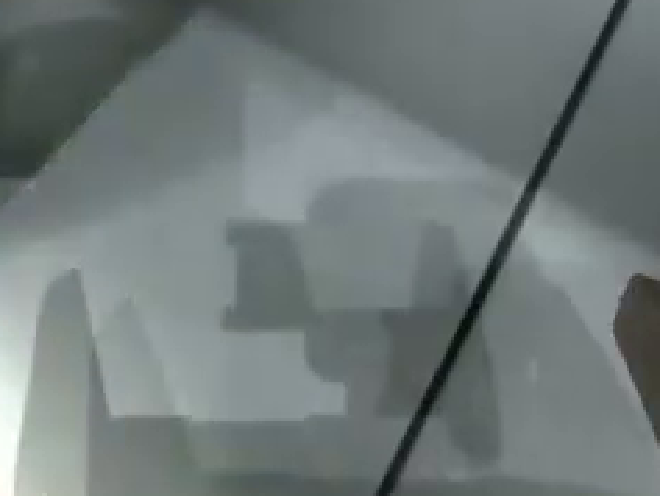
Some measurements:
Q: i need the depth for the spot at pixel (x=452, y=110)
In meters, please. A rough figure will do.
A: 0.24 m.
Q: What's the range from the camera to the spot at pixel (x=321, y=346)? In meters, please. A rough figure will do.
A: Maybe 0.21 m.
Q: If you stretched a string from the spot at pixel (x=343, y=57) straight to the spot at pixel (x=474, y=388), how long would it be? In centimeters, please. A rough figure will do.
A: roughly 9 cm
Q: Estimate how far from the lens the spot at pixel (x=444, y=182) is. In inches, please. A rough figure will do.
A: I'd estimate 9 in.
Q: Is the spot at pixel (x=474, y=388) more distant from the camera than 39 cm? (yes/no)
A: no
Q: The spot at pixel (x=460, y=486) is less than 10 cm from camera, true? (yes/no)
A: no
